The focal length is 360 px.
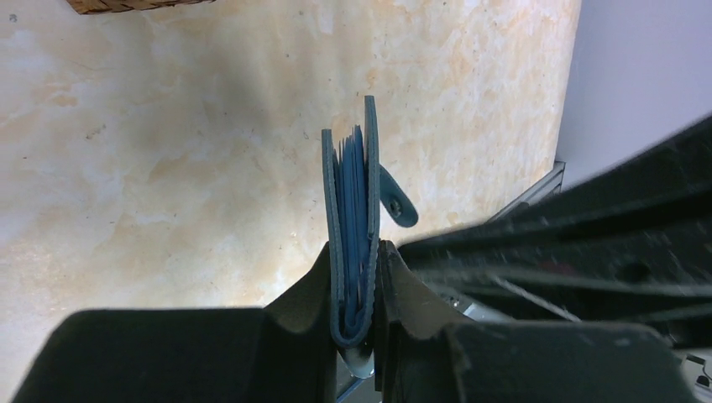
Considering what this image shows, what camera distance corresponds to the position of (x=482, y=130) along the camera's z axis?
426 mm

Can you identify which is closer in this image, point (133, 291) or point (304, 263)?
point (133, 291)

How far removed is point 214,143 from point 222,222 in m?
0.046

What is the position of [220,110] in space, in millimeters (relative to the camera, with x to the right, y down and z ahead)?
(-74, -48, 190)

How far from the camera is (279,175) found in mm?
228

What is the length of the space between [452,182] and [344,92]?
0.647 ft

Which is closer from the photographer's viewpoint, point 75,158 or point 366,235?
point 366,235

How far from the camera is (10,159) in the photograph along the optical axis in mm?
135

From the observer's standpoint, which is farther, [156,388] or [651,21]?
[651,21]

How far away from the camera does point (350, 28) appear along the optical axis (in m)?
0.241

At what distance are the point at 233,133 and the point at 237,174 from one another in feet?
0.075

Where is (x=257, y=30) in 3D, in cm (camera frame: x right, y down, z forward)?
(-5.6, -9.2, 19.3)

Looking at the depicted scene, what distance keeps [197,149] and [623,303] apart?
0.651 ft

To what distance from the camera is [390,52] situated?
0.276 metres

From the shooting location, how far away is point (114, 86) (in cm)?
15.3

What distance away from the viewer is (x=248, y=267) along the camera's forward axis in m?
0.228

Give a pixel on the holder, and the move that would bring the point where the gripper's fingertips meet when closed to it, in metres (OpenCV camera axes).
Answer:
(353,202), offset (-0.003, -0.019, -0.042)

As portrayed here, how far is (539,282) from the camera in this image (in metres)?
0.146
